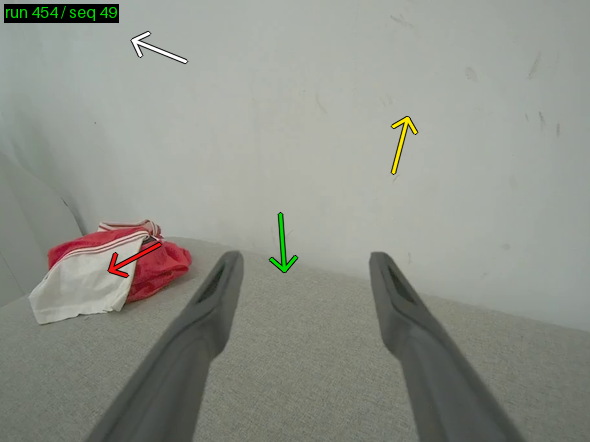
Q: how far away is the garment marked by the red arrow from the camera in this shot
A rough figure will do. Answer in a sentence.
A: The garment marked by the red arrow sits 16 inches from the camera.
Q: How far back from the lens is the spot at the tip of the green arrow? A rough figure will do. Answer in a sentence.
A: Measured from the camera, the spot at the tip of the green arrow is 18 inches away.
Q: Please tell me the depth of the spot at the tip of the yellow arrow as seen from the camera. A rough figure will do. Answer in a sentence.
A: The spot at the tip of the yellow arrow lies at roughly 16 inches from the camera.
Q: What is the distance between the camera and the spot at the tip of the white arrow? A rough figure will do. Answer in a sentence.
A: The spot at the tip of the white arrow sits 25 inches from the camera.
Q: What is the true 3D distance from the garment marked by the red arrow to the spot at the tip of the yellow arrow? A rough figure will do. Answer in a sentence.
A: As the crow flies, the garment marked by the red arrow to the spot at the tip of the yellow arrow is 17 inches.
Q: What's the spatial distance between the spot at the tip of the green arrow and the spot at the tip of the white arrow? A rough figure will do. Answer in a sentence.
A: Taking depth into account, the spot at the tip of the green arrow and the spot at the tip of the white arrow are 21 inches apart.
